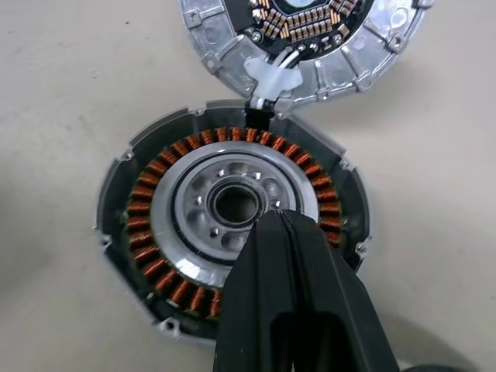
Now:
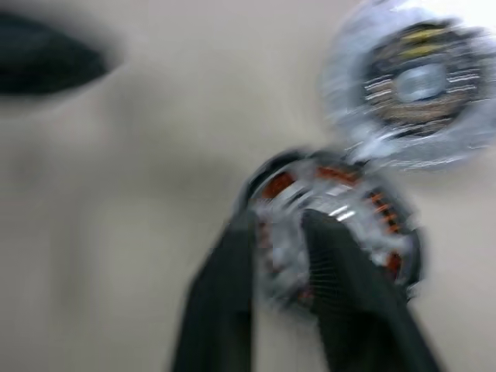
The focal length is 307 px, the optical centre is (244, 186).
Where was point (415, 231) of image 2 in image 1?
[352, 174]
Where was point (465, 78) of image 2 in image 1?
out of view
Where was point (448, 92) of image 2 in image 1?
out of view
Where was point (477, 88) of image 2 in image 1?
out of view
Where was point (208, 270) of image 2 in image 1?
on the gripper
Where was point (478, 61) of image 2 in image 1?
out of view
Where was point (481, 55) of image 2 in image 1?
out of view
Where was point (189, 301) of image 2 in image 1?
on the gripper
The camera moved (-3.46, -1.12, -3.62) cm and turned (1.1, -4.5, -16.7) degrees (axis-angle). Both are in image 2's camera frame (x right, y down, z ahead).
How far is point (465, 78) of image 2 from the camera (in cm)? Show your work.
Same point in image 1: out of view, so can't triangulate
Estimated depth ≈ 14.5 cm
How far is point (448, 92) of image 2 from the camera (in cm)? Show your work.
Same point in image 1: out of view, so can't triangulate
Estimated depth ≈ 14.9 cm
